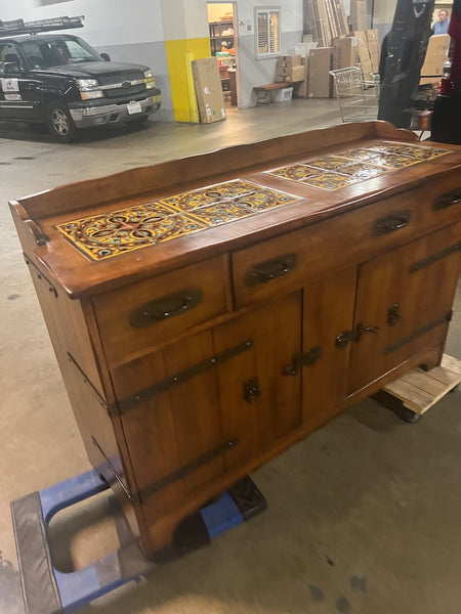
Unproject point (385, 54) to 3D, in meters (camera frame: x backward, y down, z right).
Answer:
(-4.22, -2.30, 1.42)

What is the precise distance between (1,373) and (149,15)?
7004 mm

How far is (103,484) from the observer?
5.05 feet

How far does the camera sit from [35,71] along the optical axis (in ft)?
21.1

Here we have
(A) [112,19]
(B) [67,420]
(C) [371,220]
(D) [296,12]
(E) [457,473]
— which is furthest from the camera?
(D) [296,12]

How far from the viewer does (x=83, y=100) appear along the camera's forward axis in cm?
618

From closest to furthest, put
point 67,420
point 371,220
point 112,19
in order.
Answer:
point 371,220, point 67,420, point 112,19

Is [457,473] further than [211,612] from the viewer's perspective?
Yes

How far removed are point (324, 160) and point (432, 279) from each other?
1.91 ft

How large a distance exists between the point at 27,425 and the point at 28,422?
20mm

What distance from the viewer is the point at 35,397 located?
212 cm

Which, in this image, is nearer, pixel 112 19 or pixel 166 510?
pixel 166 510

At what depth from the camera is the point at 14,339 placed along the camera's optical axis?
8.36 ft

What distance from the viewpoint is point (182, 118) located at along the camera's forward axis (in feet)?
25.3

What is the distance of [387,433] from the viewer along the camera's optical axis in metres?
1.80

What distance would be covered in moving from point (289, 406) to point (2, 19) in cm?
1167

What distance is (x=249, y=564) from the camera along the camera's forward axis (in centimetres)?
138

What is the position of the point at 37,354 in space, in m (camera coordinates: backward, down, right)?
(-2.41, 0.25, -1.01)

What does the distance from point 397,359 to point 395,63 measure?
9.88ft

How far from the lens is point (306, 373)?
1488 millimetres

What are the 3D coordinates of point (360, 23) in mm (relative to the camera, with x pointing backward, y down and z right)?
(-9969, -6125, 2792)

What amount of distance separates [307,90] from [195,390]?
972cm
